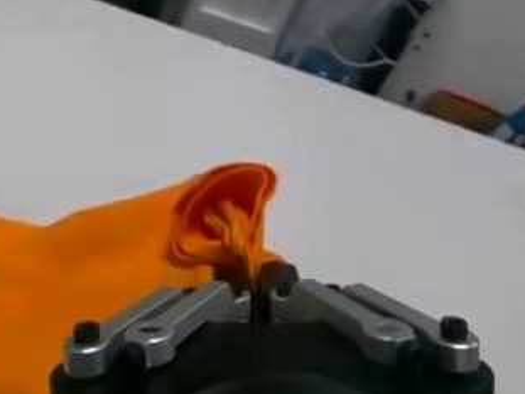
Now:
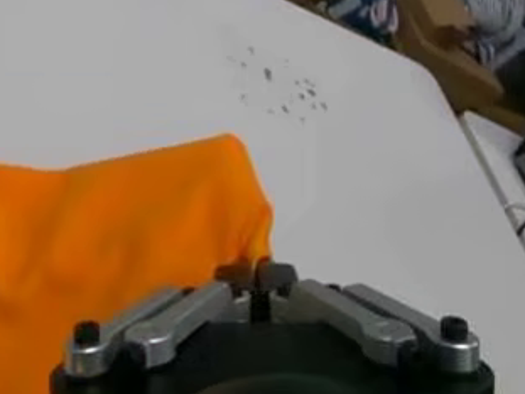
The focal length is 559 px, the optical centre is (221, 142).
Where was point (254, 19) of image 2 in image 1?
[508, 167]
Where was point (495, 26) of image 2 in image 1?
out of view
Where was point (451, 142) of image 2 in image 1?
out of view
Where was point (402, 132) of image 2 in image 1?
out of view
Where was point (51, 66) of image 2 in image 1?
[418, 217]
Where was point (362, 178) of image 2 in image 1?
out of view
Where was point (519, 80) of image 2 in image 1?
out of view
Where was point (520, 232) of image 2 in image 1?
out of view
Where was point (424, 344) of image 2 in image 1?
on the gripper
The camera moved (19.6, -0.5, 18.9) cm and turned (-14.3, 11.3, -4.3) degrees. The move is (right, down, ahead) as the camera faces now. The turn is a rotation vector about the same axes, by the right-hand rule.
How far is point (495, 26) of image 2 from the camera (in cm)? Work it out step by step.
In image 1: out of view, so can't triangulate
Depth ≈ 213.8 cm
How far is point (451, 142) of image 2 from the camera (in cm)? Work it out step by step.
In image 1: out of view, so can't triangulate
Depth ≈ 68.0 cm
